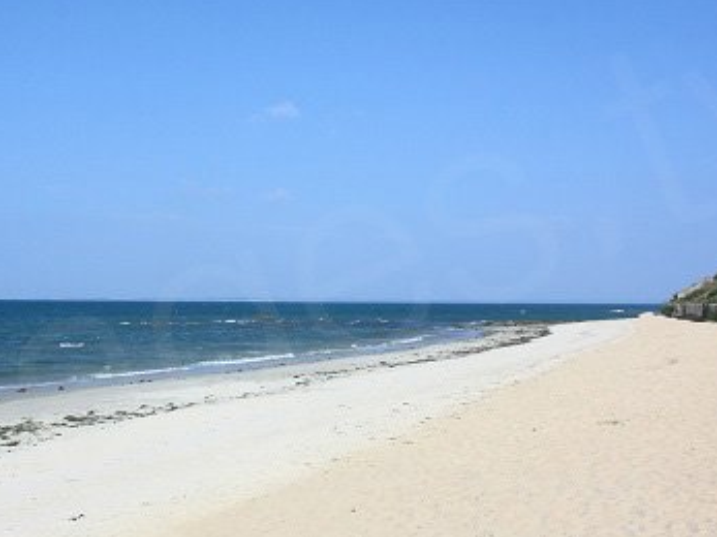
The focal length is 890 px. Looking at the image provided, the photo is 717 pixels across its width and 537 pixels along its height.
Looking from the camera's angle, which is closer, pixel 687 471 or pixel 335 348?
pixel 687 471

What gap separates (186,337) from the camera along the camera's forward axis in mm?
65818

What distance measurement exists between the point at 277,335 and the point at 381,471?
60.1m

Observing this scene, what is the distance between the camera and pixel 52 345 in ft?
170

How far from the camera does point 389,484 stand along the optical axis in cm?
1073

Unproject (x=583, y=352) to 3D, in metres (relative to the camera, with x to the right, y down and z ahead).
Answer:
(9.36, 3.50, 37.06)

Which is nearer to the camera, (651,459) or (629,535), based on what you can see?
(629,535)

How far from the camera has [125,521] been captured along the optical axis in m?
9.88

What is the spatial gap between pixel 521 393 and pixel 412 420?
165 inches

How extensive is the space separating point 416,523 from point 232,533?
185 cm

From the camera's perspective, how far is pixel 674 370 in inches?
915

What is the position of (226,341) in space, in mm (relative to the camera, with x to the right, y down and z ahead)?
(-9033, 5034, 60385)

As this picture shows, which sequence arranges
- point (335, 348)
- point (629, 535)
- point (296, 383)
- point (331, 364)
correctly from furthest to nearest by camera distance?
point (335, 348), point (331, 364), point (296, 383), point (629, 535)

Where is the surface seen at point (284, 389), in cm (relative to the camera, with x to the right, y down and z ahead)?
(-219, 356, 2598)

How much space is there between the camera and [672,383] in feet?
66.1

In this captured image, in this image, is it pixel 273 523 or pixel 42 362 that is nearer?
pixel 273 523

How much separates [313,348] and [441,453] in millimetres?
41146

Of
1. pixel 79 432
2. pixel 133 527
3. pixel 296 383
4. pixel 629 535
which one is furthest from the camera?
pixel 296 383

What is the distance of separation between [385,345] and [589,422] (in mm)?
40361

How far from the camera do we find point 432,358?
39.6 m

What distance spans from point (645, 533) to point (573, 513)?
100 centimetres

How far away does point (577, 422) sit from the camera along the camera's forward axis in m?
15.0

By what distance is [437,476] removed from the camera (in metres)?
11.1
